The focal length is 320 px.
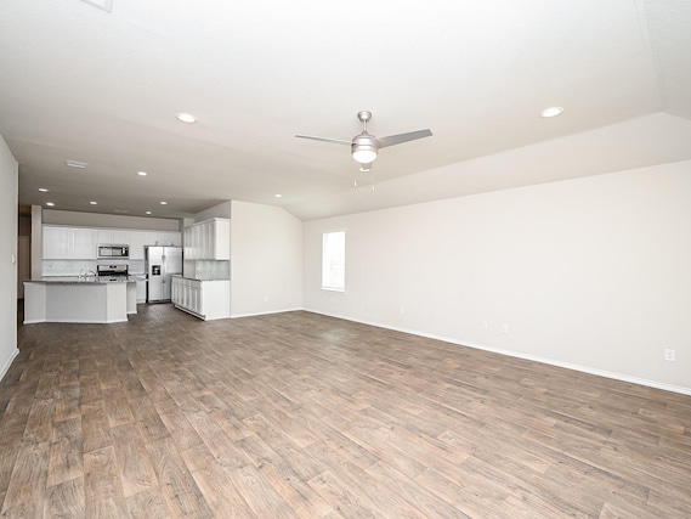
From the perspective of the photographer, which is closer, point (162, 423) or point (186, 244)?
point (162, 423)

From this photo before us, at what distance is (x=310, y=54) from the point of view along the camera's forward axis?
208cm

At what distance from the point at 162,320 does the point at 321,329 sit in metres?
3.74

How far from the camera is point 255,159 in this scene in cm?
443

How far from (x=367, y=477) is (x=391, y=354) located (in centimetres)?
277

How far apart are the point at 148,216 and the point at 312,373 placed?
9.22m

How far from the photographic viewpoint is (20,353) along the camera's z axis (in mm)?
4819

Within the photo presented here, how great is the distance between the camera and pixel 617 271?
3.74m

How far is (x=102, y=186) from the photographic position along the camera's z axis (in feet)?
20.5

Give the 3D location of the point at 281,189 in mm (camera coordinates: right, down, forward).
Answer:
(-1211, -1343, 6261)

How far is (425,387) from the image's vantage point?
3.54 metres

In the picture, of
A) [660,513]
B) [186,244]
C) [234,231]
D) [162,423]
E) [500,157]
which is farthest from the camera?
[186,244]

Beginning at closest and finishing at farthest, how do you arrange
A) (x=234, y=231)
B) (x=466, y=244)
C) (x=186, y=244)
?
(x=466, y=244) → (x=234, y=231) → (x=186, y=244)

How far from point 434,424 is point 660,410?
221 cm

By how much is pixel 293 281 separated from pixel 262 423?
19.9 ft

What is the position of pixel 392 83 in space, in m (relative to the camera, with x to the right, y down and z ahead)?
(0.36, -1.30, 2.39)

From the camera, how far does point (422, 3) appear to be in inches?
64.6

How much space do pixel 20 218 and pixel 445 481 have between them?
1414 centimetres

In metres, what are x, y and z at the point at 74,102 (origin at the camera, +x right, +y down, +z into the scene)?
(-2.30, -1.33, 2.88)

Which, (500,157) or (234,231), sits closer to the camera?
(500,157)

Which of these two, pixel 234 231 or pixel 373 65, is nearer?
pixel 373 65

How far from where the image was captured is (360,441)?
2476mm

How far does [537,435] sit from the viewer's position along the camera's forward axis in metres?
2.52
